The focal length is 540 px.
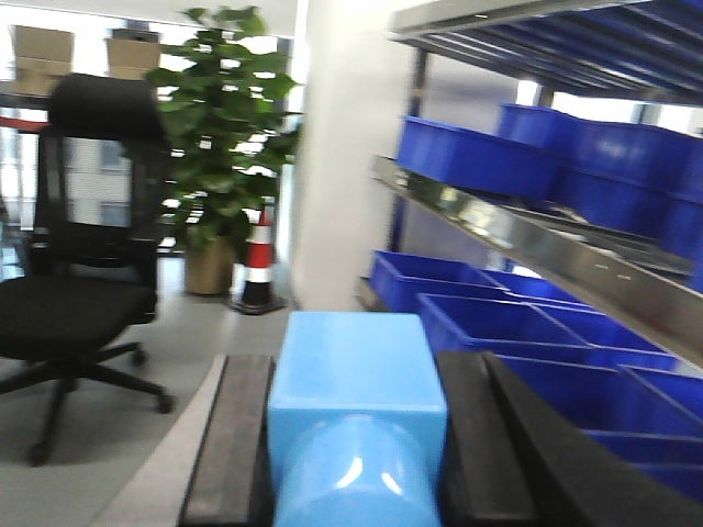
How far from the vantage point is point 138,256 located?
6.902ft

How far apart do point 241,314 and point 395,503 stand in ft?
9.61

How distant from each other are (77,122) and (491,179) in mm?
1580

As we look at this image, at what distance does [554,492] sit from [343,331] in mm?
50

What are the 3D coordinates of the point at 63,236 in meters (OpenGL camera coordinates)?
(-1.119, 0.044, -2.120)

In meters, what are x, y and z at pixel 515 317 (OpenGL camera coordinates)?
(0.512, -0.221, -1.732)

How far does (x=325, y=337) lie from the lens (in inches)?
4.29

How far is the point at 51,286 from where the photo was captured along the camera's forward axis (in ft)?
6.43

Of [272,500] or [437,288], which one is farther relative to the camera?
[437,288]

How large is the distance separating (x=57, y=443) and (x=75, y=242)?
2.416ft

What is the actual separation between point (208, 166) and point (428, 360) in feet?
8.83

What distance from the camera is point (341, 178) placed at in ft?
7.61

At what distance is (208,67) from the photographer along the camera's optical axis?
8.525ft

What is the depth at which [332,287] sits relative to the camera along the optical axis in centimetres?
245.2

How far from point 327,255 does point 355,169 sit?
398mm

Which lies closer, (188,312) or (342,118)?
(342,118)

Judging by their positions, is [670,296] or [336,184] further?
[336,184]

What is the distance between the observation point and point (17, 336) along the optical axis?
64.38 inches

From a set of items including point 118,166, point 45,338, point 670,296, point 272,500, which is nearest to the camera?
point 272,500

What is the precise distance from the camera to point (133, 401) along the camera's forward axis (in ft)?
7.12

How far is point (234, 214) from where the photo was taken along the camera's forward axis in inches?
108.21

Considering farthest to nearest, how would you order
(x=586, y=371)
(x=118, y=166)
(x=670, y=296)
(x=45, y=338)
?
(x=118, y=166)
(x=45, y=338)
(x=586, y=371)
(x=670, y=296)

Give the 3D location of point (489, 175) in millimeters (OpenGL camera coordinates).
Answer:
(365, 196, -1470)
